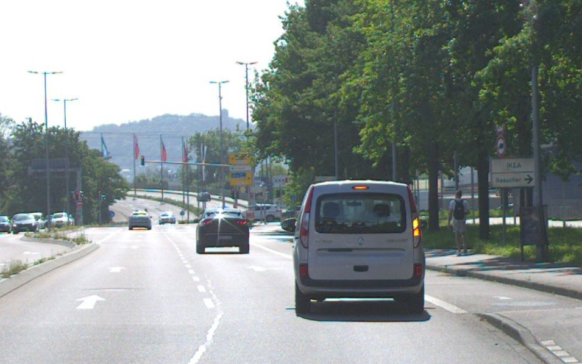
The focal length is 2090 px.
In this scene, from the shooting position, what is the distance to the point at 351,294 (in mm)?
27876

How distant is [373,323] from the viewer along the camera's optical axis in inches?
1007

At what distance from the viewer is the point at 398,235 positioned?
27292 millimetres

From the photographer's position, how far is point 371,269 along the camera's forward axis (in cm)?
2724

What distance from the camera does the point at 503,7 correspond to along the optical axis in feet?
172

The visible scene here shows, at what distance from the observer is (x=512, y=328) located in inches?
966

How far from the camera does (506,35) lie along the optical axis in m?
53.5

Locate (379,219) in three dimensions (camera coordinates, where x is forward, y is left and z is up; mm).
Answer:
(27418, -1168, -492)

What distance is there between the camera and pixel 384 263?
89.4 ft

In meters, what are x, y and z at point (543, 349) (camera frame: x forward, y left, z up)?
(21.17, -2.57, -1.69)

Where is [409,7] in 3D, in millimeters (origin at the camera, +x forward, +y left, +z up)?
(77257, -4380, 6423)

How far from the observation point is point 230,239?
245 feet
